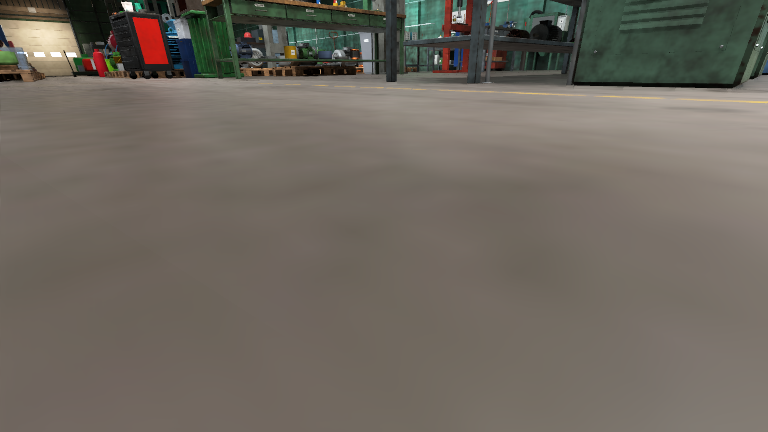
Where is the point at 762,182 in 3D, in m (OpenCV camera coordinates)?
(0.245, -0.022, 0.217)

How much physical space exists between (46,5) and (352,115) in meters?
39.180

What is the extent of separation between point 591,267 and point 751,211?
0.123 meters

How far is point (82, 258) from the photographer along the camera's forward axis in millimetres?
140

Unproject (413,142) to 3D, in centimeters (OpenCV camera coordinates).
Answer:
(3.1, -7.8, 35.3)

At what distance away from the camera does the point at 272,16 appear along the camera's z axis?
397.4cm

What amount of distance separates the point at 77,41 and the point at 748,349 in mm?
39708

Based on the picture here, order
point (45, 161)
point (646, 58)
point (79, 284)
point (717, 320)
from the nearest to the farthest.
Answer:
point (717, 320) < point (79, 284) < point (45, 161) < point (646, 58)

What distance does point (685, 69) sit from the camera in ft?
3.666

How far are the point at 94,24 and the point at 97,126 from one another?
129.443 ft

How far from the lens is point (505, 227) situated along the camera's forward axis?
0.530 feet

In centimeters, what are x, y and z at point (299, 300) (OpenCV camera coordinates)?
(-2.8, 2.8, 11.2)

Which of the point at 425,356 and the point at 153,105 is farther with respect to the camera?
the point at 153,105

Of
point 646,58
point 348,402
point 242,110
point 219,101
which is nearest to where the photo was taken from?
point 348,402

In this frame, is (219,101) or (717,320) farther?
(219,101)

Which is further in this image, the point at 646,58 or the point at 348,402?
the point at 646,58

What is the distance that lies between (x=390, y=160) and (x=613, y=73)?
1.393m

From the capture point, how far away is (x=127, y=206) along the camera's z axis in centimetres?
19.5

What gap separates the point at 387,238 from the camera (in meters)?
0.153

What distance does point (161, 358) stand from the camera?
90mm

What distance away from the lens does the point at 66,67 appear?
27346 millimetres

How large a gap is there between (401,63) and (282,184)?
586.5 centimetres

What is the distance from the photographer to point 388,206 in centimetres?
18.9
